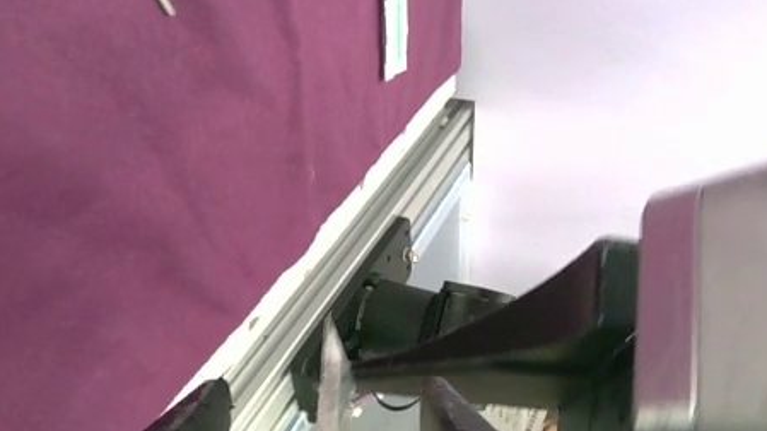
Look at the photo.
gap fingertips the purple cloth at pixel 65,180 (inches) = 6
